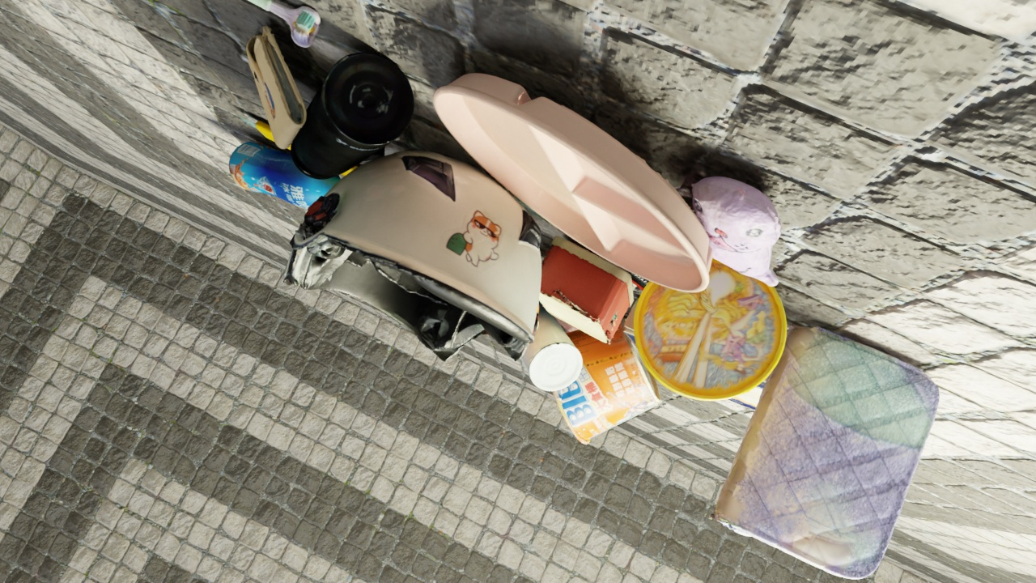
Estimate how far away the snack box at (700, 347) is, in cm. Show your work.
Opposite edges: (635, 340), (787, 340)
True size ≈ 17.8 cm
Size in the image = 787 − 635 = 152 px
Focal length ≈ 740 px
Depth = focal length × true size / size in the image = 740 × 17.8 / 152 = 86.7 cm
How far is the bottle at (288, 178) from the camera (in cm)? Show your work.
Opposite edges: (229, 157), (328, 191)
True size ≈ 13.3 cm
Size in the image = √((328 − 229)² + (191 − 157)²) = 105 px
Depth = focal length × true size / size in the image = 740 × 13.3 / 105 = 93.7 cm
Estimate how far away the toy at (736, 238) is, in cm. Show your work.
Opposite edges: (724, 177), (768, 285)
True size ≈ 7.8 cm
Size in the image = √((768 − 724)² + (285 − 177)²) = 117 px
Depth = focal length × true size / size in the image = 740 × 7.8 / 117 = 49.3 cm
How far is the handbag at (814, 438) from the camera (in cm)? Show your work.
Opposite edges: (876, 350), (788, 554)
True size ≈ 19.6 cm
Size in the image = √((876 − 788)² + (554 − 350)²) = 222 px
Depth = focal length × true size / size in the image = 740 × 19.6 / 222 = 65.3 cm
